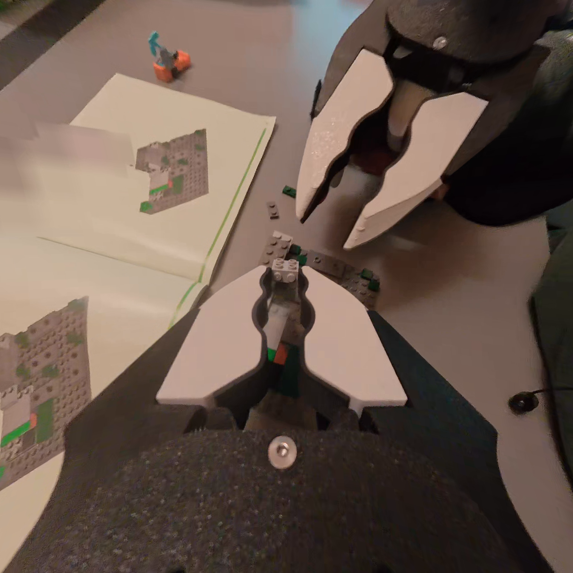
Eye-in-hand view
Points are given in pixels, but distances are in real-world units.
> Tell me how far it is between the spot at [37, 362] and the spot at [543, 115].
Around 430 mm
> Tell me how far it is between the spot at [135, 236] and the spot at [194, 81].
Around 204 mm
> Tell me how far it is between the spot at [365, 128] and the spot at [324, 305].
Around 109 mm
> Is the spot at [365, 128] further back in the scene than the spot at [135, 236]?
No
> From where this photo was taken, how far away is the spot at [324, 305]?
Around 97 mm
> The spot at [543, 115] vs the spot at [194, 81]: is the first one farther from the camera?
No
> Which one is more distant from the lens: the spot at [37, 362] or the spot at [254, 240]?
The spot at [254, 240]
